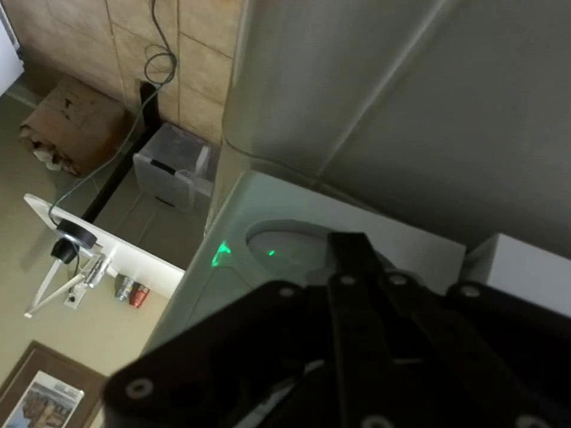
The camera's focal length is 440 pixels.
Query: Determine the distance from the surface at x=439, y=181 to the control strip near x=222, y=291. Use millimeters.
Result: 94 millimeters.
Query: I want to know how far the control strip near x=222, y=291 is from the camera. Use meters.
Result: 0.160 meters.
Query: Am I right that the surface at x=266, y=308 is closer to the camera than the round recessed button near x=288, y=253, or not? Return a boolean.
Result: True
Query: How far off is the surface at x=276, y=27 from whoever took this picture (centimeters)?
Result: 13.5 centimeters.
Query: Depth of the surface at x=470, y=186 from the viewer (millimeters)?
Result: 169 millimeters.
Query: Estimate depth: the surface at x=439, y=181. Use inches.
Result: 6.8 inches.
